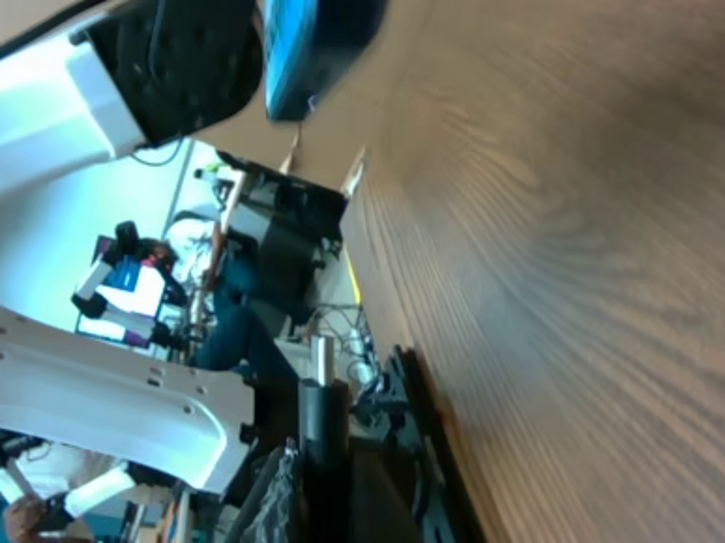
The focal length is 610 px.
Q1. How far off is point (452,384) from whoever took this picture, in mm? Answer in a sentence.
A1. Its depth is about 494 mm.

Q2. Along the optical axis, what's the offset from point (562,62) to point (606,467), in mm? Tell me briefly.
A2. -146 mm.

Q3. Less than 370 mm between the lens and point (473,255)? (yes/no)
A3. no

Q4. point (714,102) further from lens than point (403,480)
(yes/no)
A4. no

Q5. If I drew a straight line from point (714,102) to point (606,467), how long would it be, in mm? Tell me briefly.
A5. roughly 203 mm

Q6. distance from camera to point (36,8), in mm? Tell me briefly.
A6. Roughly 729 mm from the viewpoint.

